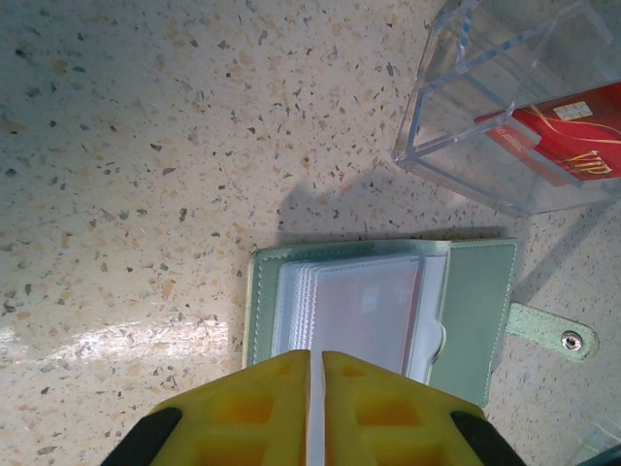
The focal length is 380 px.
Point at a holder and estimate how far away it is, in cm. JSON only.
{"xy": [466, 301], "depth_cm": 19.3}
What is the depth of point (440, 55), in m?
0.160
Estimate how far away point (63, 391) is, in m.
0.113
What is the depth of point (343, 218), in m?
0.152
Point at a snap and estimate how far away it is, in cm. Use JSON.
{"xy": [548, 329], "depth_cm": 21.3}
